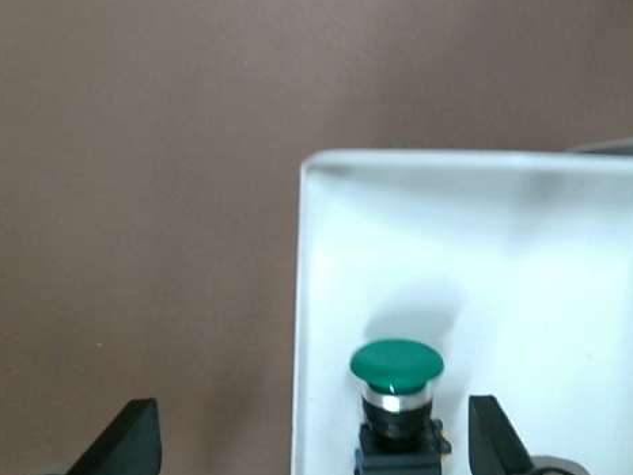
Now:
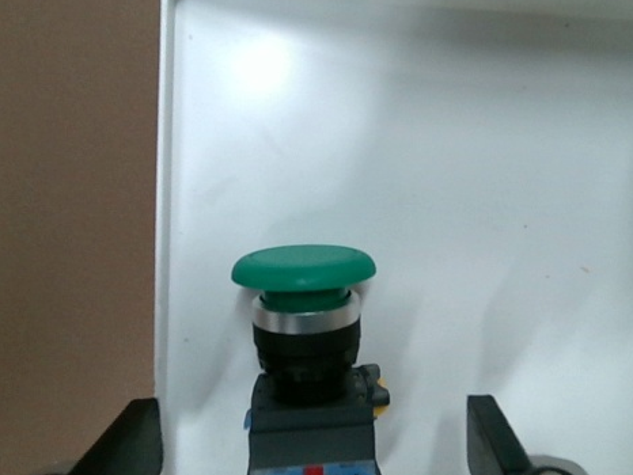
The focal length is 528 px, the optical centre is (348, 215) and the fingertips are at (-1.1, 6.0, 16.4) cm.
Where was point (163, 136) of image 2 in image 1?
[300, 267]
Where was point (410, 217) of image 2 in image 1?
[465, 318]
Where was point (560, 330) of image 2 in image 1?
[569, 396]
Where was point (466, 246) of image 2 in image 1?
[504, 337]
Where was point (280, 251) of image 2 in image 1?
[381, 350]
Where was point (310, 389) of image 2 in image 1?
[399, 441]
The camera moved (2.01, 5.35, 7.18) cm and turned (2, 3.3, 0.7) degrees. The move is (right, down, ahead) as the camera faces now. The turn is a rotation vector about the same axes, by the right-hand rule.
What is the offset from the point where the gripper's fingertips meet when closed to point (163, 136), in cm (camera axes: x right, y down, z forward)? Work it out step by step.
Match in image 1: (300, 267)
Lens distortion: small
Without the rotation = (300, 267) rotated by (-2, -3.3, -0.7) degrees = (270, 287)
Disparity in y = 287 - 136 = 151 px
Pixels from centre = 287 - 215 = 72 px
Depth = (focal length * move down - pixels from centre * move ahead) / disparity = (528 * 5.35 - 72 * 7.18) / 151 = (2824.8 - 516.96) / 151 = 2307.84 / 151 = 15.3 cm
Right of the camera = (x - centre x) * depth / focal length = (163 - 348) * 15.3 / 528 = -5.4 cm
Down from the camera = (y - centre y) * depth / focal length = (136 - 215) * 15.3 / 528 = -2.3 cm
Offset = (right, down, depth) - fingertips = (-5.4, -2.3, 15.3) - (-1.1, 6.0, 16.4) = (-4.3, -8.3, -1.1) cm
Would closing now pinch that exact spot? no
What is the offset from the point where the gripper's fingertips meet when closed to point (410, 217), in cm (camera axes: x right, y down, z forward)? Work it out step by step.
Match in image 1: (465, 318)
Lens distortion: small
Without the rotation = (465, 318) rotated by (-2, -3.3, -0.7) degrees = (436, 335)
Disparity in y = 335 - 217 = 118 px
Pixels from centre = 335 - 215 = 120 px
Depth = (focal length * move down - pixels from centre * move ahead) / disparity = (528 * 5.35 - 120 * 7.18) / 118 = (2824.8 - 861.6) / 118 = 1963.2 / 118 = 16.6 cm
Right of the camera = (x - centre x) * depth / focal length = (410 - 348) * 16.6 / 528 = 1.9 cm
Down from the camera = (y - centre y) * depth / focal length = (217 - 215) * 16.6 / 528 = 0.1 cm
Offset = (right, down, depth) - fingertips = (1.9, 0.1, 16.6) - (-1.1, 6.0, 16.4) = (3.0, -5.9, 0.2) cm
Would closing now pinch that exact spot? no
